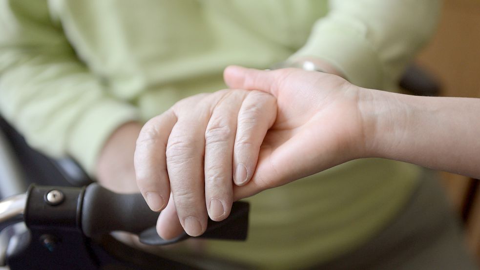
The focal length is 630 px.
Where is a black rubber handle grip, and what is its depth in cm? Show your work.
Position in the image: (144, 219)
Opposite edges: (82, 211), (246, 228)
Size in the image = sqrt((246 - 82)^2 + (228 - 211)^2) = 165 px
Actual size: about 11.5 cm
Distance = focal length * actual size / size in the image = 630 * 11.5 / 165 = 43.9 cm
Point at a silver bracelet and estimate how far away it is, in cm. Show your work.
Position in the image: (299, 65)
Opposite edges: (272, 65), (327, 72)
Size in the image = sqrt((327 - 272)^2 + (72 - 65)^2) = 55 px
Actual size: about 4.8 cm
Distance = focal length * actual size / size in the image = 630 * 4.8 / 55 = 55.0 cm
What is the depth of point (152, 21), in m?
0.644
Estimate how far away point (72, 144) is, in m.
0.617
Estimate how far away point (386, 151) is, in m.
0.417
